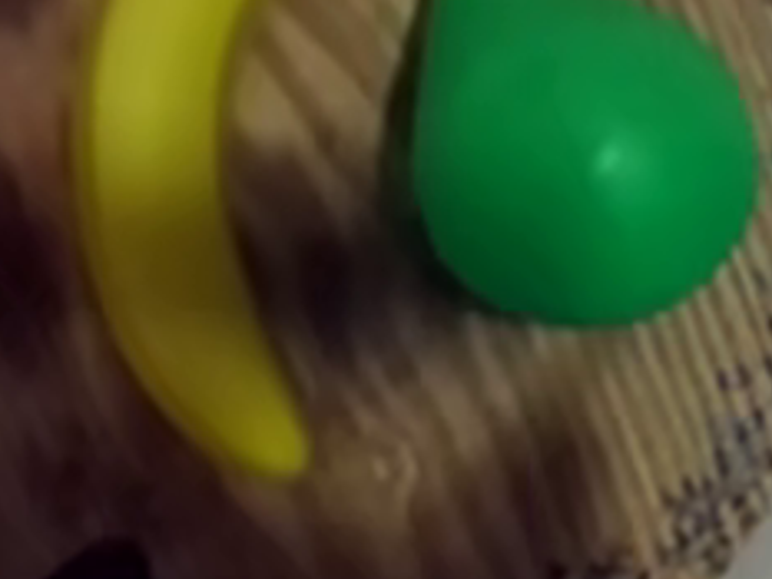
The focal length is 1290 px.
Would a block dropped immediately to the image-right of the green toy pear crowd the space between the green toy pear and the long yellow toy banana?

no

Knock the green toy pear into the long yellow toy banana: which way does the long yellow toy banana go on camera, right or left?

left

